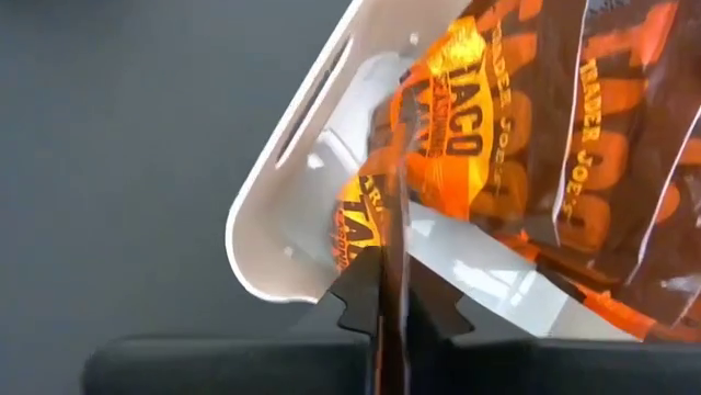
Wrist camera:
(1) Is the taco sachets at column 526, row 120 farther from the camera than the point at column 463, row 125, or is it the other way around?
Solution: the point at column 463, row 125
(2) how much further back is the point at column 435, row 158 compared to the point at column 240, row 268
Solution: roughly 22 mm
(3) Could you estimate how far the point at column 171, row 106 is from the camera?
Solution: roughly 188 mm
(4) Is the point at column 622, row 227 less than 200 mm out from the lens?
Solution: yes
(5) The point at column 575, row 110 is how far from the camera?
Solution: roughly 85 mm
